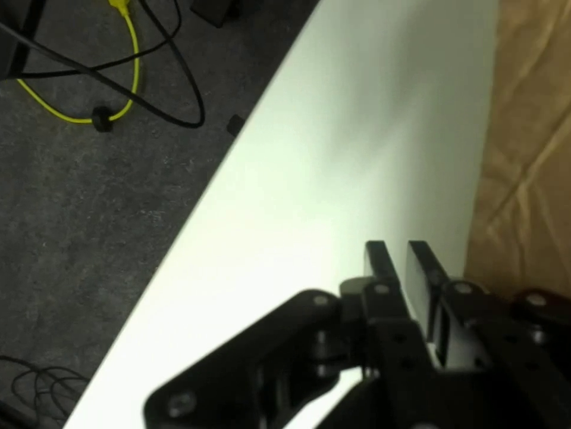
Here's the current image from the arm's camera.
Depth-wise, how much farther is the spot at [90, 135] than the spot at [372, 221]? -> 89 centimeters
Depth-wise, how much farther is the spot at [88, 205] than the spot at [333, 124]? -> 99 centimeters
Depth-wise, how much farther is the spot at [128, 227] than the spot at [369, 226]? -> 98 centimeters
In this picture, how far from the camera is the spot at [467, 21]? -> 19 centimeters
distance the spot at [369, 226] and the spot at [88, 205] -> 113 centimeters
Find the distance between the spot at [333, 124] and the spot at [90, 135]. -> 105 centimeters
